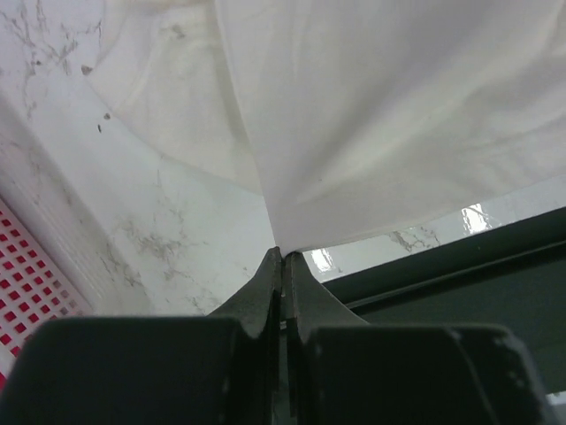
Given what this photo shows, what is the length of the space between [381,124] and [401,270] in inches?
4.41

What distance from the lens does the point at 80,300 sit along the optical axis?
1.002 feet

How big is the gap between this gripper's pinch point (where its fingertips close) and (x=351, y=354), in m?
0.118

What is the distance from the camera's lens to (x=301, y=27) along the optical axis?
0.220m

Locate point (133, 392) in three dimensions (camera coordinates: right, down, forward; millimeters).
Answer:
(-13, 15, 30)

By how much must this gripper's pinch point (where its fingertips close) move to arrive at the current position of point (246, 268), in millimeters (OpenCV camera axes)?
(-32, 26, 133)

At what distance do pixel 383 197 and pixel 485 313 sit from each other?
121mm

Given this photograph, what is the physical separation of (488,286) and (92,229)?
32.0 centimetres

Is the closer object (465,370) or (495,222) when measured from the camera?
(465,370)

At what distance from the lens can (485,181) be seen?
23.5cm

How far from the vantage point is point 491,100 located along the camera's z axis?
216 millimetres

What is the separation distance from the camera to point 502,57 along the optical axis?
0.206 meters

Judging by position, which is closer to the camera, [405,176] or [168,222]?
[405,176]

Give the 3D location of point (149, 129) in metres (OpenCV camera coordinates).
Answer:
(-0.103, -0.062, 0.256)

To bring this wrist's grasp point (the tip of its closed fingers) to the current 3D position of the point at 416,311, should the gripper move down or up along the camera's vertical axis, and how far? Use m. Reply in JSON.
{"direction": "down", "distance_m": 0.058}

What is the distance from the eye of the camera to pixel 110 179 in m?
0.274

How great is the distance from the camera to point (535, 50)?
0.665 feet

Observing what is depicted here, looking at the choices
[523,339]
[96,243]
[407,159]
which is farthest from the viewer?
[96,243]

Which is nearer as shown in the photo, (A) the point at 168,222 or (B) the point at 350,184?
(B) the point at 350,184

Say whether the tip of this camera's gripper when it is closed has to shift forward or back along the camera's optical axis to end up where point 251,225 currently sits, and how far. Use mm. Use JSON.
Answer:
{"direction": "forward", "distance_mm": 120}

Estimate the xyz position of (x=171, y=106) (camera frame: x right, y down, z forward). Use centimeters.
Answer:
(-8.5, -7.8, 25.0)

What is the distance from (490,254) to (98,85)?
31.3 cm

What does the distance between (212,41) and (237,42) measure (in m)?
0.018

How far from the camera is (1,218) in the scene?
0.276 metres

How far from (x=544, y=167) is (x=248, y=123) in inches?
7.89

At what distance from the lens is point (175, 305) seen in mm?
305

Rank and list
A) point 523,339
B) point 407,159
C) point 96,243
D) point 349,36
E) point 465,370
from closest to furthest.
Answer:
point 465,370 → point 349,36 → point 407,159 → point 523,339 → point 96,243
